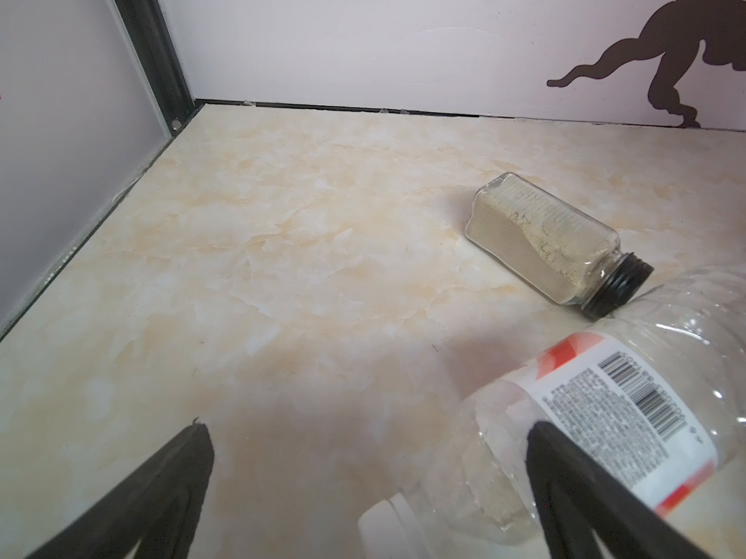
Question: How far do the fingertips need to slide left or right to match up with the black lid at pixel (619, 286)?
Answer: 14.5 cm right or so.

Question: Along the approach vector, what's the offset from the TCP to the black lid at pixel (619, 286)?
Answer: Around 10.0 cm to go.

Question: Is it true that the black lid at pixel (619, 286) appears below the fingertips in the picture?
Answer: No.

